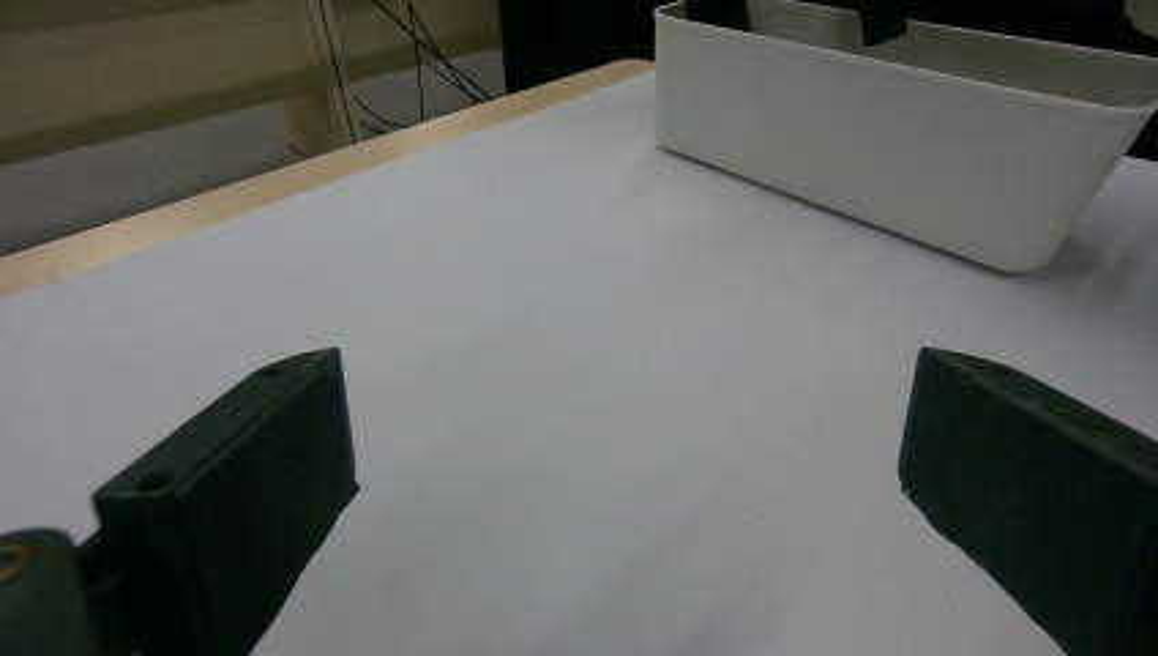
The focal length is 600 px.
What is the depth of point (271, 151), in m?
2.049
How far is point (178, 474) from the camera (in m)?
0.060
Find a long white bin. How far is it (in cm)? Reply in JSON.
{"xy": [951, 132], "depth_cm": 30.7}
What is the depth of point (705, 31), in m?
0.376
